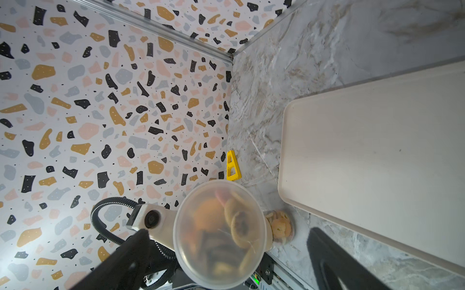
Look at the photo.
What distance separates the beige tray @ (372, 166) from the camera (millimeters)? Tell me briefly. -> About 304 mm.
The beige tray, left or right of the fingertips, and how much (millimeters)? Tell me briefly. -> Roughly 266 mm to the right for the beige tray.
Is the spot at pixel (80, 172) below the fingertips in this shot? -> No.
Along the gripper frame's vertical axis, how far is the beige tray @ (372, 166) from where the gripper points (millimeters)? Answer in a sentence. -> For the arm to point straight at the beige tray @ (372, 166), its up/down shift in the gripper frame is 83 mm down.
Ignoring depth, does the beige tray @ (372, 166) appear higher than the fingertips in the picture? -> Yes.
